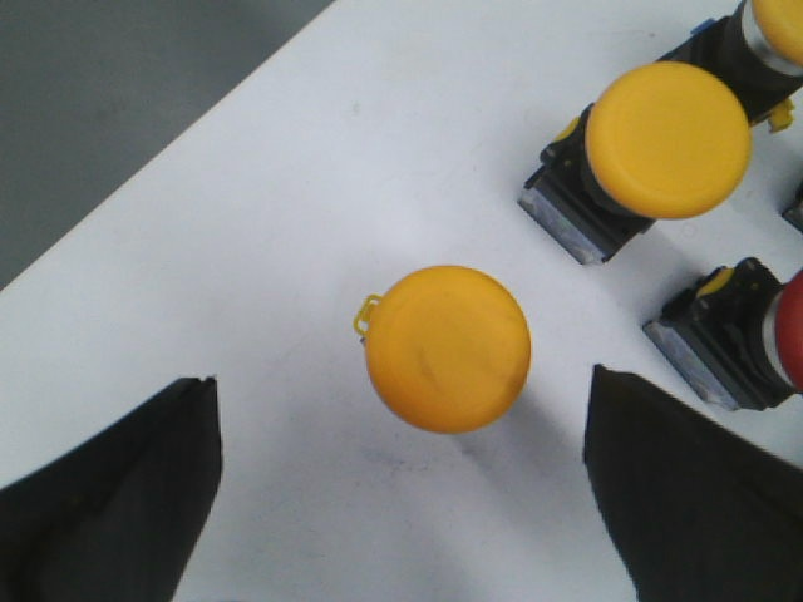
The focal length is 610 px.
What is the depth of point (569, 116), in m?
0.224
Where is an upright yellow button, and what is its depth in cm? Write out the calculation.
Position in the image: (448, 348)
Opposite edges: (421, 269), (475, 429)
Size in pixels = √((475 - 421)² + (429 - 269)²) = 169 px
Physical size ≈ 3.8 cm
Distance from the camera = focal length × physical size / size in pixels = 610 × 3.8 / 169 = 13.7 cm
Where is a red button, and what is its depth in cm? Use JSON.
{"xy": [740, 336], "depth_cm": 16.5}
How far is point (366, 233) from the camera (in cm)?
21.7
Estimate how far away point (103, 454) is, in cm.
8.0
